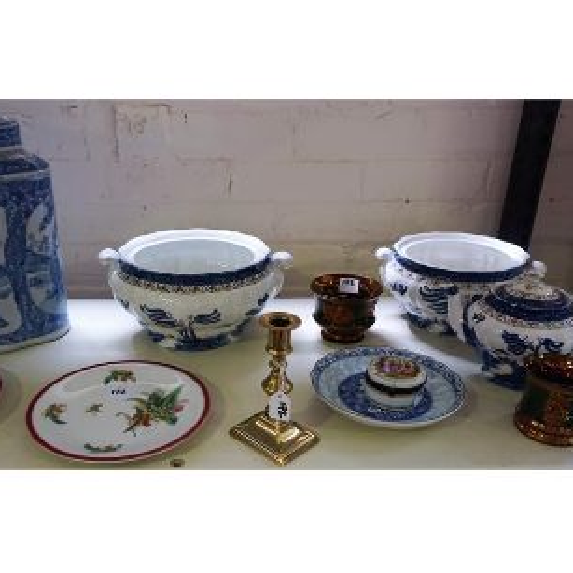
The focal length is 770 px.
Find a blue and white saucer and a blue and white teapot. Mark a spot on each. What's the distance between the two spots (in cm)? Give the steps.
Blue and white saucer: pixel (364, 409), depth: about 94.2 cm
Blue and white teapot: pixel (527, 325), depth: about 93.4 cm
Offset across the image: about 22.1 cm
Depth offset = 94.2 - 93.4 = 0.8 cm
Straight-line distance = sqrt(offset across the image^2 + depth offset^2) = sqrt(22.1^2 + 0.8^2) = 22.1 cm
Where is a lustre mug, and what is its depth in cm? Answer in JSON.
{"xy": [562, 398], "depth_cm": 88.0}
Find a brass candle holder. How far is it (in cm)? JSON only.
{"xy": [277, 381], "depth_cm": 88.4}
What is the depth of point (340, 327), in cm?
111.7
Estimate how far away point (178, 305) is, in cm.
101.6
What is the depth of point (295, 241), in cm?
130.6
